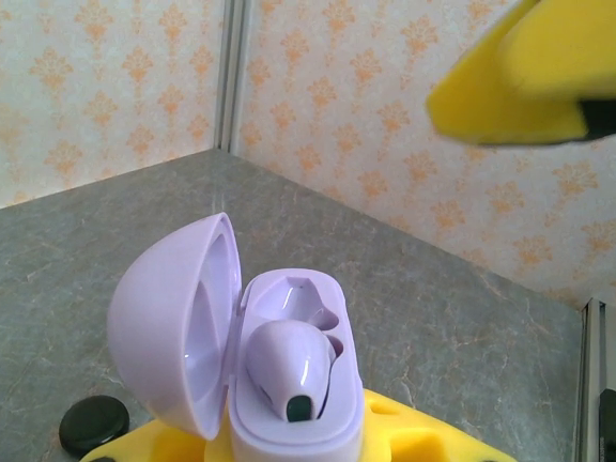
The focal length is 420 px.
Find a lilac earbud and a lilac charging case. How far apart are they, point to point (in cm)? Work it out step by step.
Lilac earbud: pixel (290, 355), depth ≈ 5.7 cm
Lilac charging case: pixel (183, 321), depth ≈ 5.3 cm
Difference in the image plane ≈ 1.5 cm
Depth difference = 5.7 − 5.3 = 0.4 cm
Total distance = √(difference in the image plane² + depth difference²) = √(1.5² + 0.4²) = 1.6 cm
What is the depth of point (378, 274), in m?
0.584
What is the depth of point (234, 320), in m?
0.081
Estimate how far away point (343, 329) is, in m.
0.076
